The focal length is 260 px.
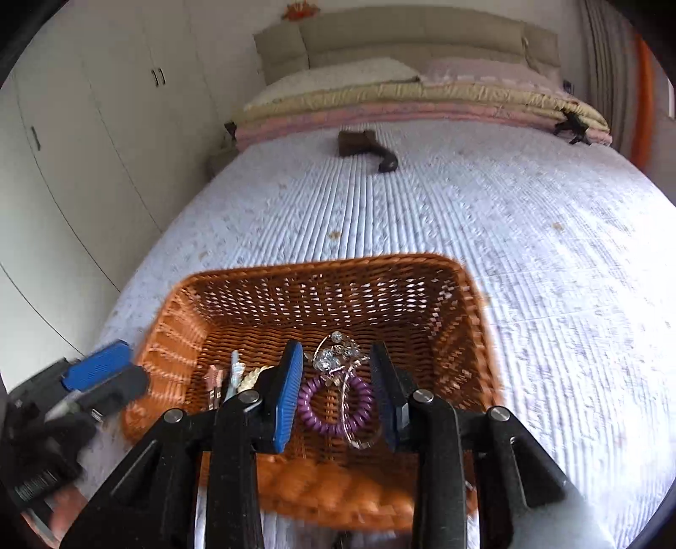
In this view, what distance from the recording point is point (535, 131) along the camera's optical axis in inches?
25.06

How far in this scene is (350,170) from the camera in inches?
19.84

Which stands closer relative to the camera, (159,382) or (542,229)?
(159,382)

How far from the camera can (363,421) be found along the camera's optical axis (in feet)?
0.525

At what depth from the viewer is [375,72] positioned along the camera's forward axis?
0.750 meters

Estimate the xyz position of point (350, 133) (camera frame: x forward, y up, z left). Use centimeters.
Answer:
(64.3, 41.3, -3.9)

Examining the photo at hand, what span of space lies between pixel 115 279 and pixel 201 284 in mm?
1048

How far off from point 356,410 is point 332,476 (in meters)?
0.051

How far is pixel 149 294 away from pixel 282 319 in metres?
0.281

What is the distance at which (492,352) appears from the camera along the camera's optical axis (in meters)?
0.133

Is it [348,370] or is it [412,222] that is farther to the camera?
[412,222]

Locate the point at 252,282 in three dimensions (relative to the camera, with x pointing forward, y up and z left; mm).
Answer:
(234, -1, 79)

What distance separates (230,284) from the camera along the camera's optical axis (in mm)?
240

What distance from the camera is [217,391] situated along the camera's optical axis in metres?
0.195

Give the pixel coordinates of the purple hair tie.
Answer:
[336, 406]

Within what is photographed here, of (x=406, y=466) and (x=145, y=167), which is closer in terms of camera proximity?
(x=406, y=466)

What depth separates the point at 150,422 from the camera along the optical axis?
0.159 metres

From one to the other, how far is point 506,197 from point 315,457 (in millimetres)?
448
